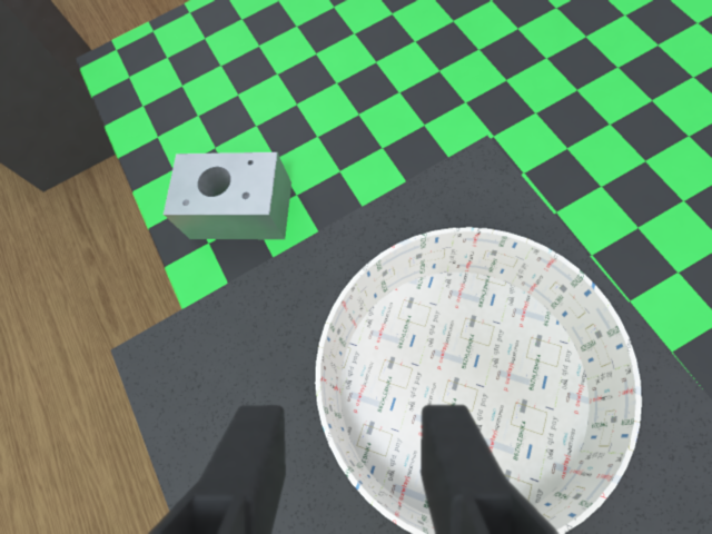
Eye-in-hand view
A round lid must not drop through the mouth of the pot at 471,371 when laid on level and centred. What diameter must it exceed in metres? 0.21
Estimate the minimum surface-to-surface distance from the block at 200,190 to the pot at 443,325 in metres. 0.11
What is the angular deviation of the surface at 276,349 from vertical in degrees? 90
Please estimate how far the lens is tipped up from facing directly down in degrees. 21
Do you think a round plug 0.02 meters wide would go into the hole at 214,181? yep
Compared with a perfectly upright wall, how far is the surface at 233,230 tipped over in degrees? 0
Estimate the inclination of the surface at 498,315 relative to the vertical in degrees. 90
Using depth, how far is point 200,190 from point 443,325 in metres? 0.26
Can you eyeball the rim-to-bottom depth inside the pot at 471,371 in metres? 0.09
